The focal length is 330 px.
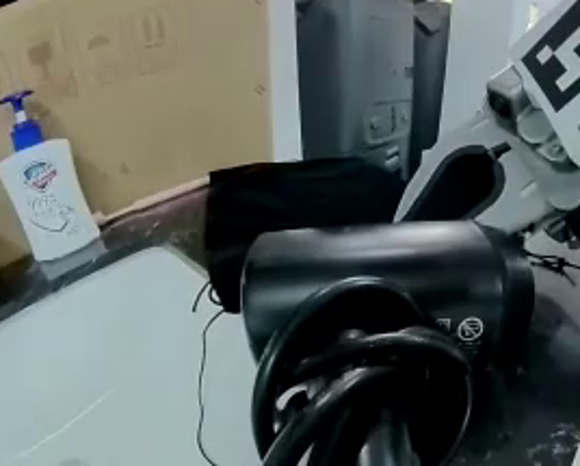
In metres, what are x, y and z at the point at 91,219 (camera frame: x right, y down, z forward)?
(-0.225, -0.022, 0.363)

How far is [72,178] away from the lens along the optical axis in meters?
0.334

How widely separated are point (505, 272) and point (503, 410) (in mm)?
72

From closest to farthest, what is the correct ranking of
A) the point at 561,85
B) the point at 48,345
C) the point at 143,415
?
the point at 561,85, the point at 143,415, the point at 48,345

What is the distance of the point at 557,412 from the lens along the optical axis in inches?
4.34

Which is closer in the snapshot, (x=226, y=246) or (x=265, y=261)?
(x=265, y=261)

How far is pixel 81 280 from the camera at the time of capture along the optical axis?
1.025 ft

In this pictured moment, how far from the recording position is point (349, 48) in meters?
0.919

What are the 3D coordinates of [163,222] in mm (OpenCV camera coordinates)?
(-146, -16, 381)

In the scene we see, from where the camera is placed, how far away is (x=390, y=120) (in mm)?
1128

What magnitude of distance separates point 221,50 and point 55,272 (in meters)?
0.327

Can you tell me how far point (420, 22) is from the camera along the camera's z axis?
4.225 feet

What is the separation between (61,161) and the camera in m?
0.319

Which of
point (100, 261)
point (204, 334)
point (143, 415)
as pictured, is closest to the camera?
point (143, 415)

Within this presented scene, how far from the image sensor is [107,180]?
401 mm

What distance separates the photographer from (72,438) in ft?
0.488

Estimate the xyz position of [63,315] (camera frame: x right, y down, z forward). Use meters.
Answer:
(-0.207, 0.063, 0.269)

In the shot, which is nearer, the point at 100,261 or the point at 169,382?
the point at 169,382

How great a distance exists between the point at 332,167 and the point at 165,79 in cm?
24.9

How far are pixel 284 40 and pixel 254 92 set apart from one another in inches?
13.80

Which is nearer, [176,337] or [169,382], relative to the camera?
[169,382]

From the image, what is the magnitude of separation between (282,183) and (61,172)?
0.253 m
